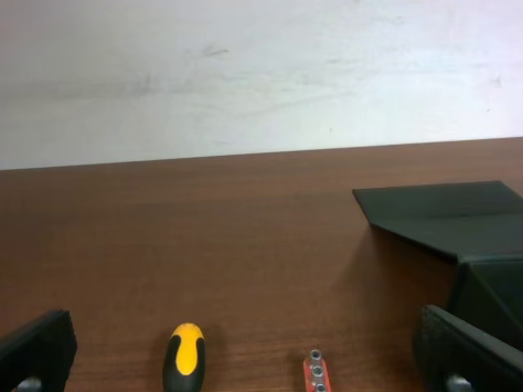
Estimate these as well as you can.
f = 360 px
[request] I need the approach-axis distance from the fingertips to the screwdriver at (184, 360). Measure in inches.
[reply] 4.0 in
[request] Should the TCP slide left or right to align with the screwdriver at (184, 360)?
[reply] left
